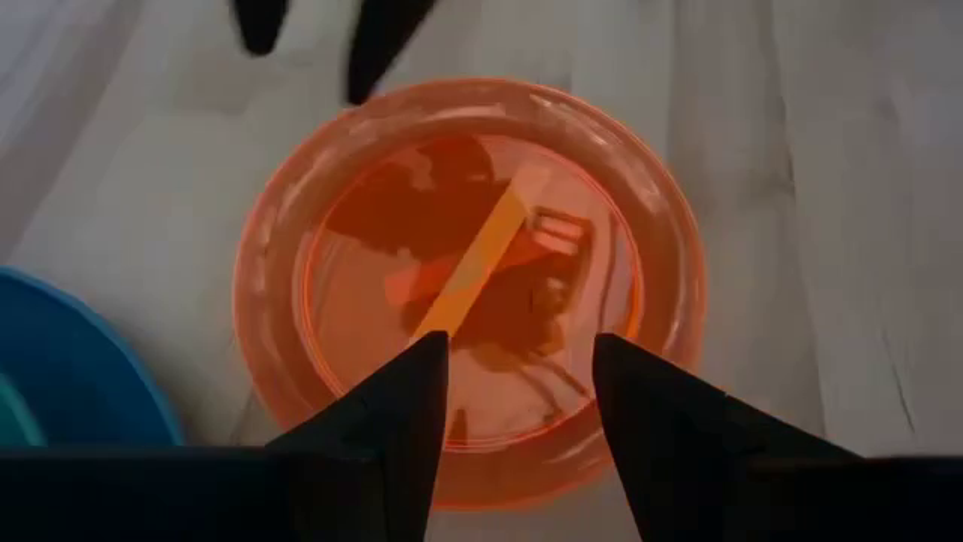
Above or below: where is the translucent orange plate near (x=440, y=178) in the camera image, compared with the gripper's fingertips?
above
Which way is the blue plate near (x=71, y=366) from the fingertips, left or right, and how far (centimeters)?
13.2 cm to the left
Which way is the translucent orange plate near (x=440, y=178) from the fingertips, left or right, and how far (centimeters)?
2.7 cm to the left
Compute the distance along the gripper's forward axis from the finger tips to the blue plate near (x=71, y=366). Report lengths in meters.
around 0.027 m
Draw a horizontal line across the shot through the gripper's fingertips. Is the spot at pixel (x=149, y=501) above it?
no
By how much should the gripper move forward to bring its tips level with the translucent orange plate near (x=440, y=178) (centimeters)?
around 7.9 cm
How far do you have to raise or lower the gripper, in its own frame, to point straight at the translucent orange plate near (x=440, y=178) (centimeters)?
2.9 cm up
